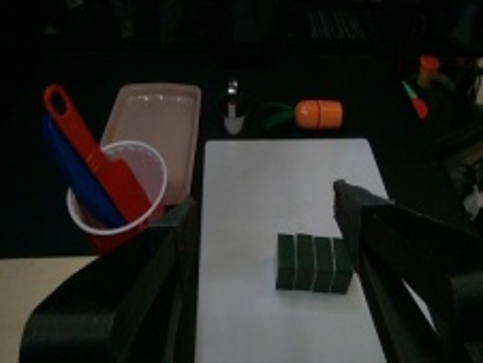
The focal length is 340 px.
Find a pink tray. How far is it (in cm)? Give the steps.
Position in the image: (165, 116)
Edge pixels: (104, 136), (195, 146)
Size in pixels = √((195 - 104)² + (146 - 136)²) = 92 px
Physical size ≈ 14.1 cm
Distance = focal length · physical size / size in pixels = 340 · 14.1 / 92 = 52.1 cm
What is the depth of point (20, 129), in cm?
52.4
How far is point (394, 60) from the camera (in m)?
0.701
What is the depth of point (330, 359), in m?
0.353
